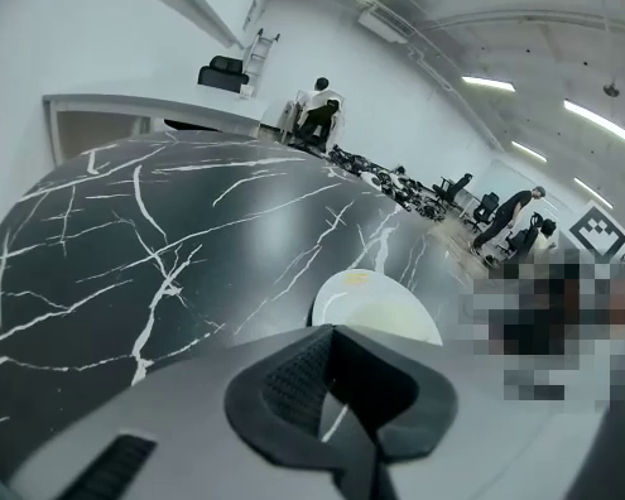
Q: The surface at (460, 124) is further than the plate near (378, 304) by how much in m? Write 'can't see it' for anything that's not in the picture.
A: 3.55m
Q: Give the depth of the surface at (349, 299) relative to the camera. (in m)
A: 0.19m
